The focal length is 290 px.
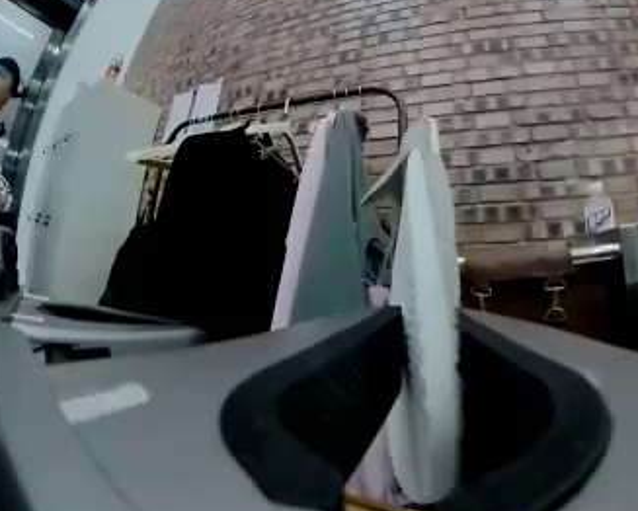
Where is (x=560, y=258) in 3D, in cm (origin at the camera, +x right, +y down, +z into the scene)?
(31.5, 2.5, 31.7)

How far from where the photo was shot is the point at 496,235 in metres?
0.743

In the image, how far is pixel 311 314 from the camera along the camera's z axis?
0.504 metres

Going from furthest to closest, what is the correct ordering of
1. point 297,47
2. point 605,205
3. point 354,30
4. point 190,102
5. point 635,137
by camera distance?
point 190,102 > point 297,47 > point 354,30 > point 635,137 > point 605,205

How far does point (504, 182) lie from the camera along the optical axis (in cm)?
72.3

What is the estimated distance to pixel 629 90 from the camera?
46.9cm

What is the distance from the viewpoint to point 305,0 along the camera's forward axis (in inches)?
46.21

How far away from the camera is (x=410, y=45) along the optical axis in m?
0.876

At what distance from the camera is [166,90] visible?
171.2 centimetres

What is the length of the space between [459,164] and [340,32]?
817mm

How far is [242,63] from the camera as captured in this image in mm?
1347

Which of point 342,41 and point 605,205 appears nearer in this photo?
point 605,205

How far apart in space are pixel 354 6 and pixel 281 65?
0.431 m

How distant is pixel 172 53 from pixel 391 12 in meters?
1.616

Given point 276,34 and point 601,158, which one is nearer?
point 601,158

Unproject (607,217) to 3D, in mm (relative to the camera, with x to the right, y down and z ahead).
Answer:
(573, -35, 415)

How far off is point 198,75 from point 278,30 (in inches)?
22.83
